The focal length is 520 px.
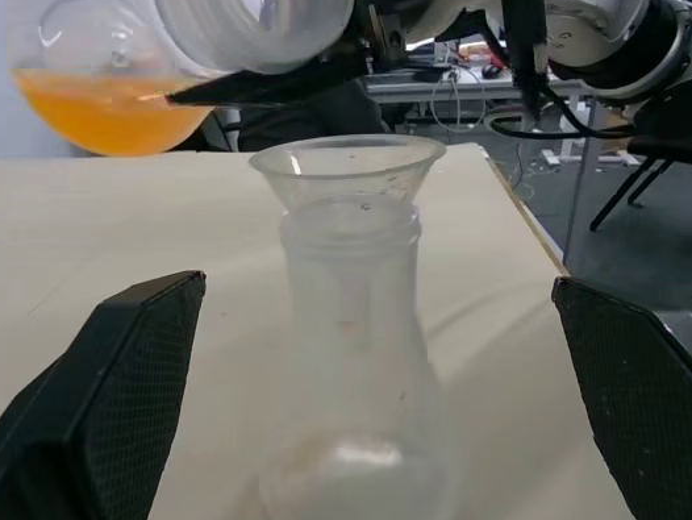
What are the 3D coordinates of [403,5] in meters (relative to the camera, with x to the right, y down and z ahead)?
(0.019, -0.086, 0.175)

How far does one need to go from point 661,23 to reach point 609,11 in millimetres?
53

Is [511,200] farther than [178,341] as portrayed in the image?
Yes

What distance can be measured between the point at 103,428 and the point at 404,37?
0.548 ft

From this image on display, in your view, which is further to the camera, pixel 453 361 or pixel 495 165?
pixel 495 165

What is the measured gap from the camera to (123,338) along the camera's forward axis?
0.067 metres

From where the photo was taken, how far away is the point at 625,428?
0.253 feet

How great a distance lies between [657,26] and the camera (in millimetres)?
279

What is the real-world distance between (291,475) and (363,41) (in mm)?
180

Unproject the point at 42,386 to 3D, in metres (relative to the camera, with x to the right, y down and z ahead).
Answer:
(-0.036, 0.015, 0.061)

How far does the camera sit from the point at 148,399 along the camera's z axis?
7.1cm

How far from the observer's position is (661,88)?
1.005 ft

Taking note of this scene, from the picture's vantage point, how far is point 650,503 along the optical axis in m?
0.071

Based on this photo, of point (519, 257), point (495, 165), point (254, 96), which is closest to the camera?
point (254, 96)

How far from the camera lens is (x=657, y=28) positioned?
0.280 meters

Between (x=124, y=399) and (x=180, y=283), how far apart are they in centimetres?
2.8

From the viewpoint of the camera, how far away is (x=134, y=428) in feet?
0.221
